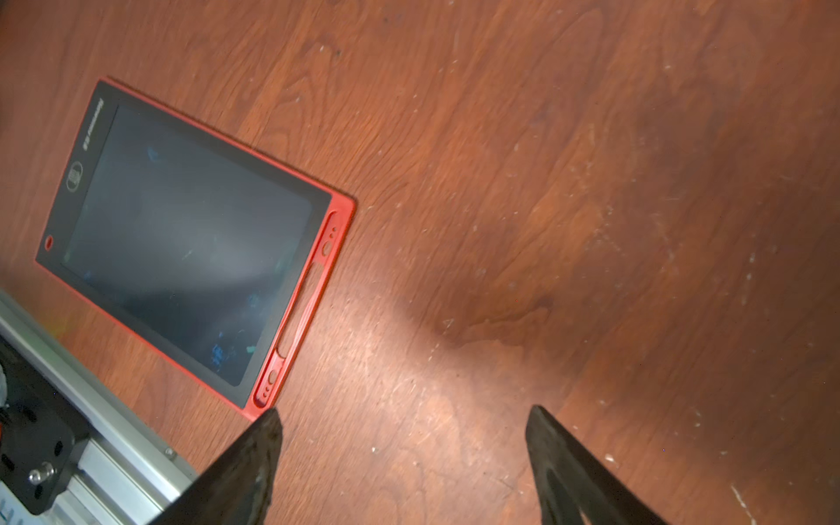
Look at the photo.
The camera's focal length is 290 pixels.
1. Is the gripper going to be short of the red-framed writing tablet even after moving 20 cm in the direction it points?
No
2. For a straight-on approach to the red-framed writing tablet, what lateral and vertical repositioning does the gripper need first in cm? No need to be exact.
left: 15; up: 1
